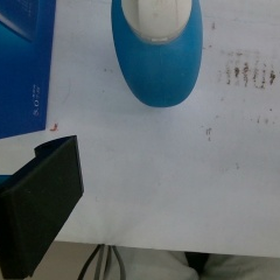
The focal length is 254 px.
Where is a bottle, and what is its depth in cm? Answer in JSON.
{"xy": [158, 55], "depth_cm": 13.3}
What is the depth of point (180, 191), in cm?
32.8
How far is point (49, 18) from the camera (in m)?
0.27
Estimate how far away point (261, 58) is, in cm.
31.1
